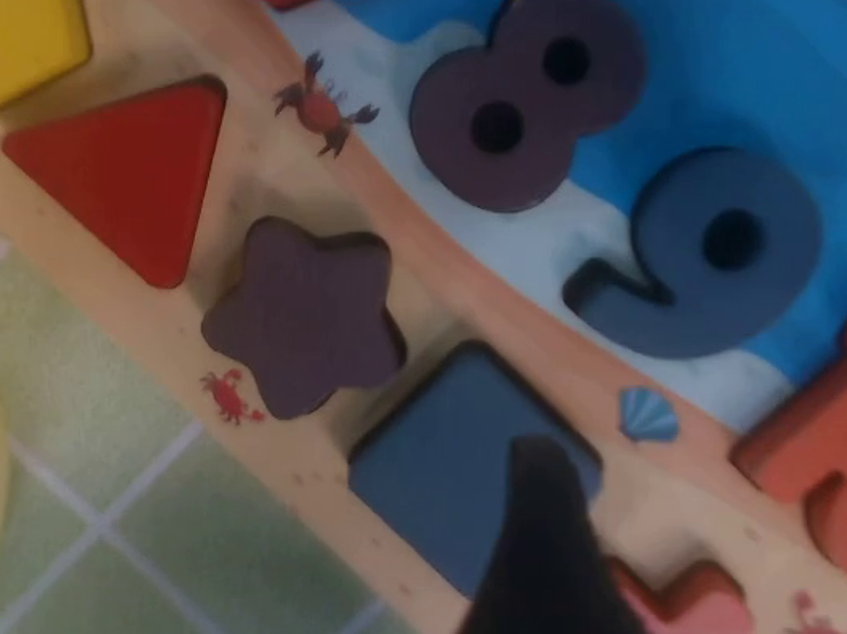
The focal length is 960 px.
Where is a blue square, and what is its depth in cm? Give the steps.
Location: (446, 452)
Edge pixels: (406, 539), (544, 401)
Span in pixels = sqrt((544 - 406)^2 + (539 - 401)^2) = 195 px
Actual span: about 3.6 cm
Depth = focal length * actual span / span in pixels = 960 * 3.6 / 195 = 17.7 cm
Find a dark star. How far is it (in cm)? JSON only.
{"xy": [302, 318], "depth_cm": 17.1}
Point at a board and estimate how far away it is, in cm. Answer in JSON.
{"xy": [782, 19], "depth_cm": 16.3}
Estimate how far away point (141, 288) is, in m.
0.177
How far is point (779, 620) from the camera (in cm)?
17.4
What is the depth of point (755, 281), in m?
0.163
